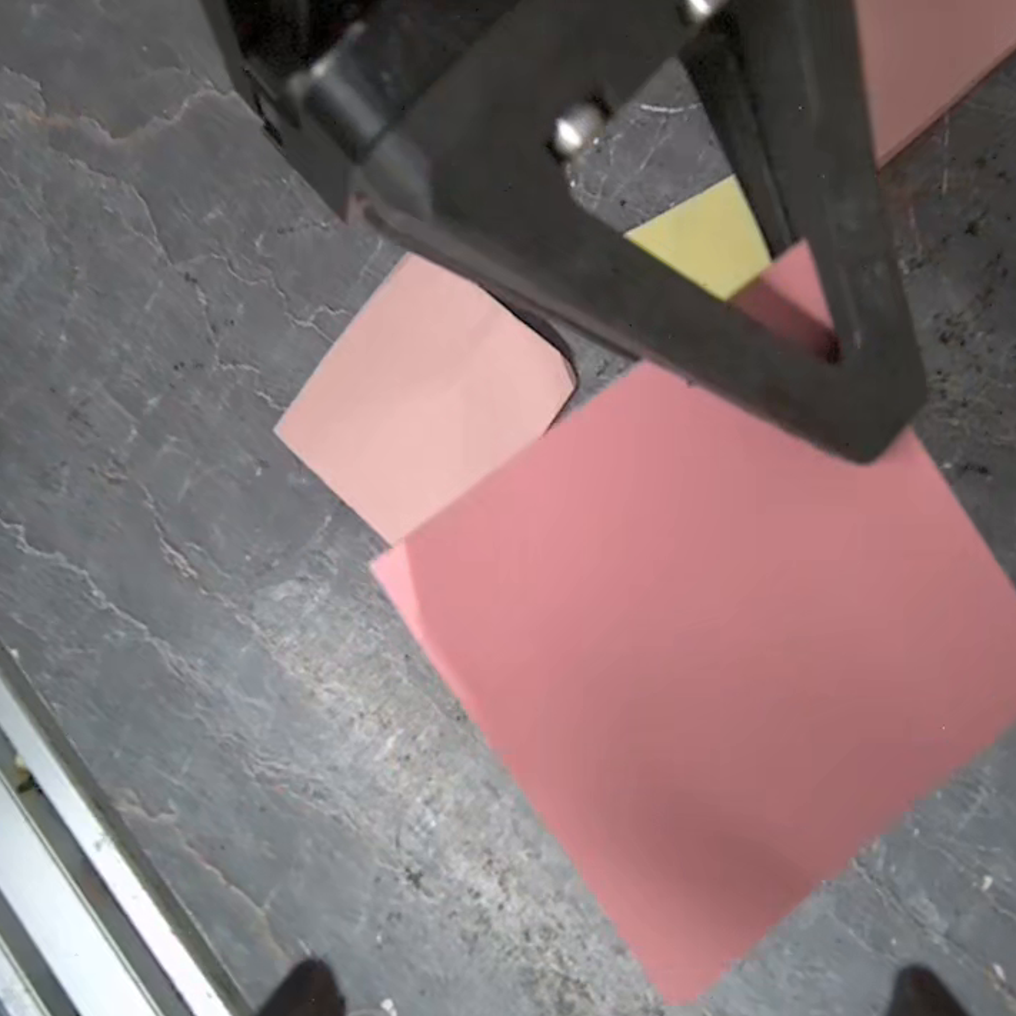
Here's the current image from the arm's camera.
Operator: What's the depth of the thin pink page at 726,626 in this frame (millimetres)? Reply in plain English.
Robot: The camera sees the thin pink page at 726,626 at a depth of 142 mm.
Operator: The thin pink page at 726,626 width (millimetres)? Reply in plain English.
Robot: The breadth of the thin pink page at 726,626 is about 76 mm.
